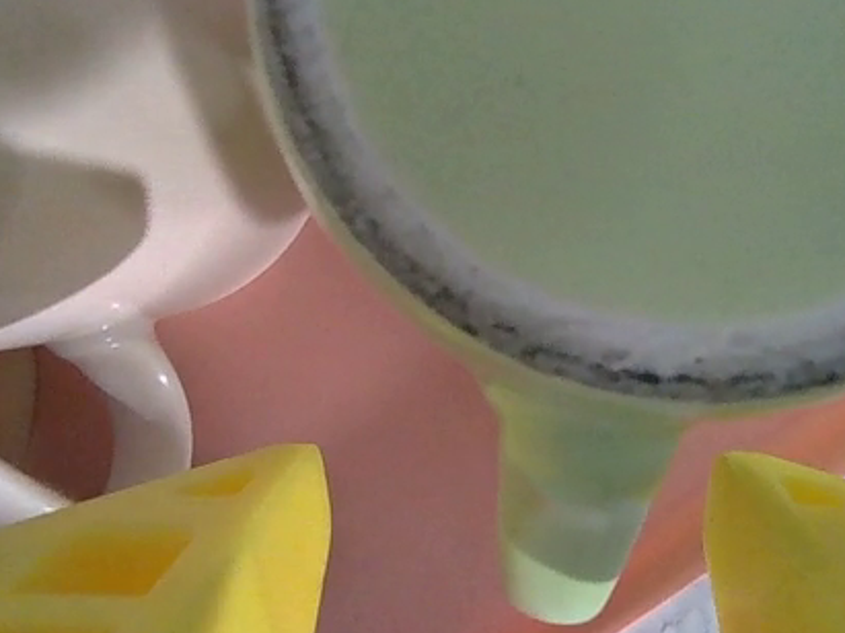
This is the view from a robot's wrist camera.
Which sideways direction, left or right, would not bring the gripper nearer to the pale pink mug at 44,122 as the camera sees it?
right

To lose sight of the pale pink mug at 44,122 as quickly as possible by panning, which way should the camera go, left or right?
right

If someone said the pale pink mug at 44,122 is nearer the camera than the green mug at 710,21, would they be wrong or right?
wrong

